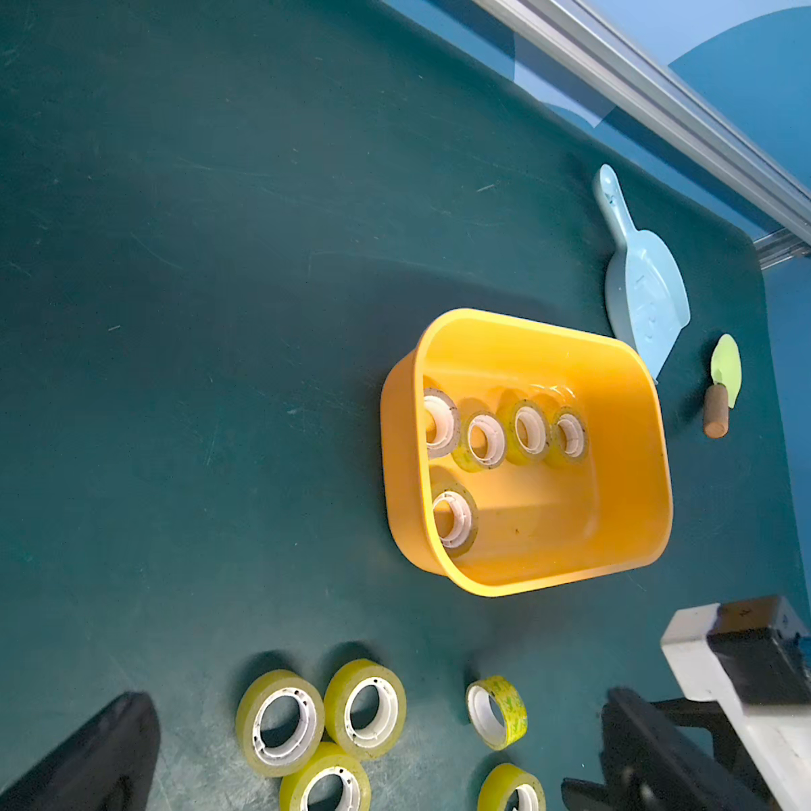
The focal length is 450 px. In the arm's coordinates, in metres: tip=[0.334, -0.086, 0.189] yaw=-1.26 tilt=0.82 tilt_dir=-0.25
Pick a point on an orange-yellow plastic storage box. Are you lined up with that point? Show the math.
Orange-yellow plastic storage box: at (574, 522)
Spot straight below the gripper: (218, 588)
Offset right in the image ~ 0.288 m
Offset up in the image ~ 0.033 m
Image right, in the arm's axes = (cos(yaw), sin(yaw)) = (cos(-1.26), sin(-1.26)) = (0.306, -0.952)
Image up, in the arm's axes = (-sin(yaw), cos(yaw)) = (0.952, 0.306)
Move = offset right * image right + offset up * image up = 0.288 * (0.306, -0.952) + 0.033 * (0.952, 0.306) = (0.120, -0.264) m
New position = tip + move = (0.334, -0.086) + (0.120, -0.264) = (0.454, -0.350) m
Length of the move = sqrt(0.120**2 + (-0.264)**2) = 0.290 m
Lined up (within 0.02 m)? 0.290 >= 0.02, so no
